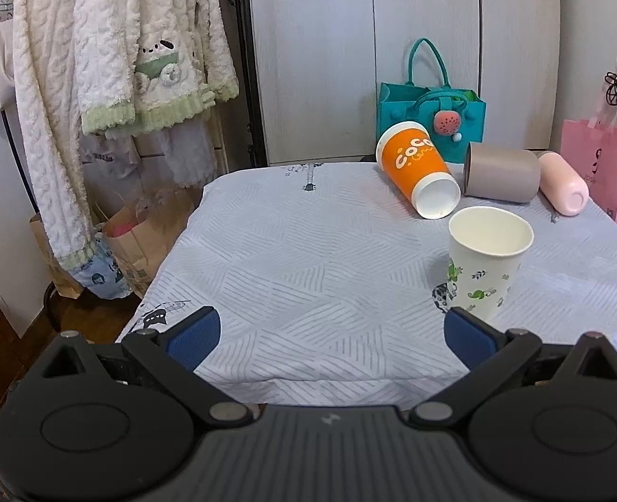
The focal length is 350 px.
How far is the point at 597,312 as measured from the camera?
24.8 cm

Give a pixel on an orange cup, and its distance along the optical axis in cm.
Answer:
(418, 172), 39.4 cm

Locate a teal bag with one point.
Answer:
[432, 116]

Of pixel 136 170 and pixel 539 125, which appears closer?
pixel 539 125

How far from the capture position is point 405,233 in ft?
1.27

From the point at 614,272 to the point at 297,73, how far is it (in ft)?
3.09

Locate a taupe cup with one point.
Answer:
(503,171)

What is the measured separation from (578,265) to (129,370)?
0.41 m

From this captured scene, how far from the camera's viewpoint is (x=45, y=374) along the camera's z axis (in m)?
0.07

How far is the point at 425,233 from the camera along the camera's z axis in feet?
1.26

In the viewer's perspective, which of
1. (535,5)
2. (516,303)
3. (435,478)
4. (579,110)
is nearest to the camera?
(435,478)

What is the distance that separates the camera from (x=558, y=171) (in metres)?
0.39

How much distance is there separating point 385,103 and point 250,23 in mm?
471

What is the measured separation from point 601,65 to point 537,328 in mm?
1084

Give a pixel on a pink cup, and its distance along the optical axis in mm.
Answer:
[562,188], 372 mm

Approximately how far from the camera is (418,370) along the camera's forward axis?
23.7 cm

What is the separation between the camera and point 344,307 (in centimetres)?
29.8

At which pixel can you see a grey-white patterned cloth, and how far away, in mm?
(324, 258), 359 mm

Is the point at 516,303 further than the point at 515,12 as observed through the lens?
No

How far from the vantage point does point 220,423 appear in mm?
60

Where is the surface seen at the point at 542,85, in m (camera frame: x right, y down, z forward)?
(0.844, -0.588, 0.948)

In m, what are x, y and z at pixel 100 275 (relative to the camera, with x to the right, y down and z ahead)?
(-0.722, 0.094, 1.054)
